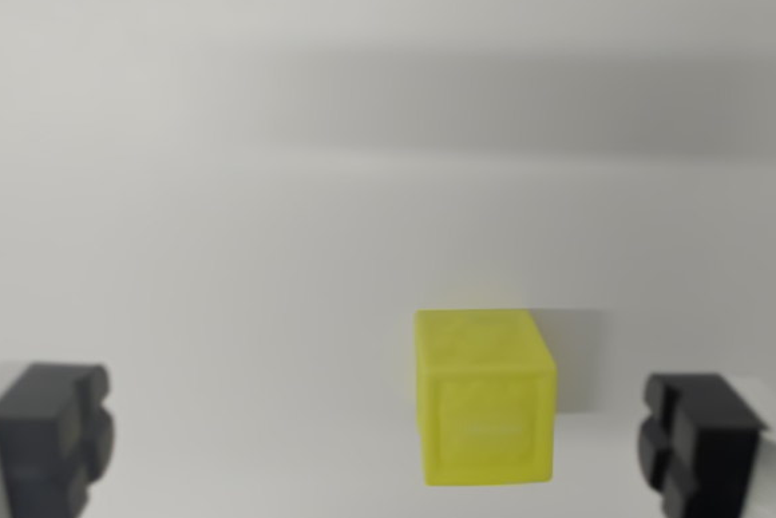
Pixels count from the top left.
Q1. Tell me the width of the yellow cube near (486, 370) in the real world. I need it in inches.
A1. I'd estimate 2.2 inches.

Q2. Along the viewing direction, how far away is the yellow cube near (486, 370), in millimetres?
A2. It's 274 millimetres away.

